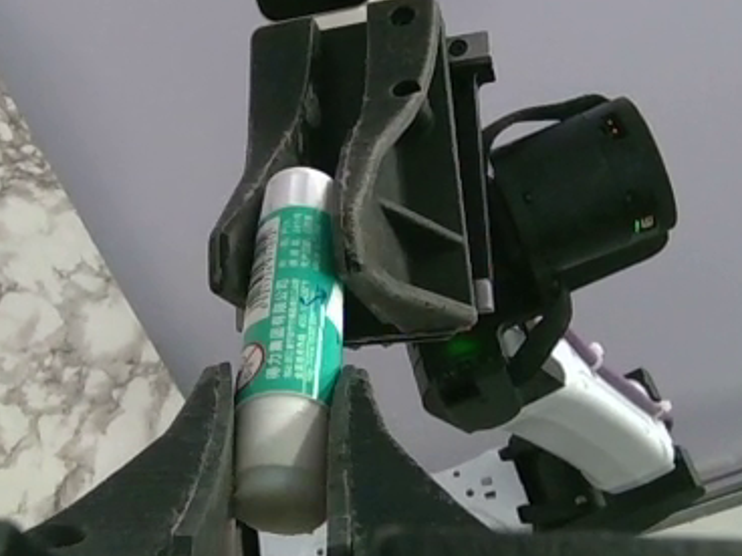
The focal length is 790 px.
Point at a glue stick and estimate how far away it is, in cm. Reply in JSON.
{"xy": [289, 367], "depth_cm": 13.4}
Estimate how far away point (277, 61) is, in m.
0.24
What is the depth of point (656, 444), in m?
0.48
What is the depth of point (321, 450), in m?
0.10
